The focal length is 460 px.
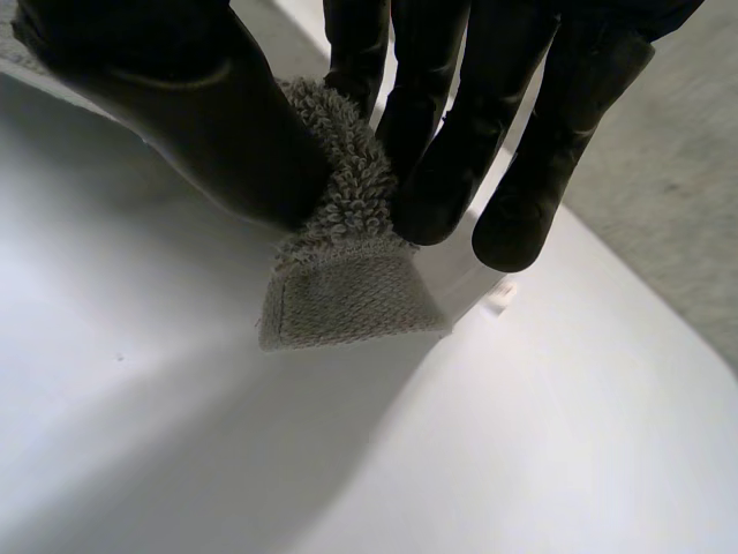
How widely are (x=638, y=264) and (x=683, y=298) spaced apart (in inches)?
2.70

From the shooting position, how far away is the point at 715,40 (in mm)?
503

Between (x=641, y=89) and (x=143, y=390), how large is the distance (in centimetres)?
63.1

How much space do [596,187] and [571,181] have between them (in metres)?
0.03

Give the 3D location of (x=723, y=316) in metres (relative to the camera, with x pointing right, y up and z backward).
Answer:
(0.459, -0.056, -0.576)

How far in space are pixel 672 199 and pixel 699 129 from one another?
85 millimetres

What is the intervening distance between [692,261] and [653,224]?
2.60 inches

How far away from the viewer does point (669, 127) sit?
1.805 feet

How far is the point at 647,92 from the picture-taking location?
0.55m

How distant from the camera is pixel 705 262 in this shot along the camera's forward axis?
1.872 ft

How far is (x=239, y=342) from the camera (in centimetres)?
22.5

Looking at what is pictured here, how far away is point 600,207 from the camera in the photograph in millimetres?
623

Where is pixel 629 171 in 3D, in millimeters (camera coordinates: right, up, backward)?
(345, 133, -589)

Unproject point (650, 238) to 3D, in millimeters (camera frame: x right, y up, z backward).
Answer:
(379, 46, -598)

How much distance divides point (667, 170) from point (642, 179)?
0.03 metres

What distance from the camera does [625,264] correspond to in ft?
2.05

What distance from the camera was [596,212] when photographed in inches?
24.69

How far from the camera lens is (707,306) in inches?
22.95
